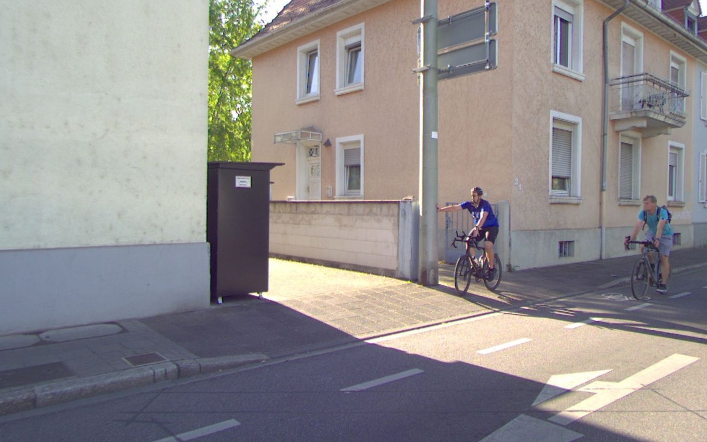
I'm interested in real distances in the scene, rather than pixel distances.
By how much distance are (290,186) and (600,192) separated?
1002 cm

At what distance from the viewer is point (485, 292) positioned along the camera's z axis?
9.22 metres

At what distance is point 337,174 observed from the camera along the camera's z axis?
16.9 metres

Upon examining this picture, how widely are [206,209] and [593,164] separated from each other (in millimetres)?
11723

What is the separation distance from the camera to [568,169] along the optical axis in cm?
1436

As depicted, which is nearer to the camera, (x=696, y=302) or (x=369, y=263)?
(x=696, y=302)

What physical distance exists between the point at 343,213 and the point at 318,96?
7255 mm

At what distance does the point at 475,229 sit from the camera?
369 inches

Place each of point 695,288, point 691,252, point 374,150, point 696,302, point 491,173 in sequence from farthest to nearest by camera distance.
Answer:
point 691,252 > point 374,150 > point 491,173 > point 695,288 > point 696,302

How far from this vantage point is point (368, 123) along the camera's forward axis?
1575cm

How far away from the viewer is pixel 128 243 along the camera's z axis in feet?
21.2

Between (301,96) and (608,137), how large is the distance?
972 centimetres

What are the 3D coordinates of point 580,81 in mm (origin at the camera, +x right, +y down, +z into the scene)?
(6063, -3598, 14147)

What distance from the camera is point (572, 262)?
13.5 meters

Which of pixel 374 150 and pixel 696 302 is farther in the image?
pixel 374 150

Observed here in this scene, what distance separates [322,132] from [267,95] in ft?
12.6

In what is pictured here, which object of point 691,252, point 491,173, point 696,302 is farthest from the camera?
point 691,252

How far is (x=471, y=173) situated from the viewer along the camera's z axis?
1308cm

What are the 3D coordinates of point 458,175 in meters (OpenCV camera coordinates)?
(2.63, -1.11, 13.37)

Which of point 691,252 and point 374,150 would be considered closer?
point 374,150

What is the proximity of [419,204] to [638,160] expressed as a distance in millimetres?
10905

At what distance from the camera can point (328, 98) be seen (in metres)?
17.1

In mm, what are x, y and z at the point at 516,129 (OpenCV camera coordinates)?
(3777, -2036, 12245)
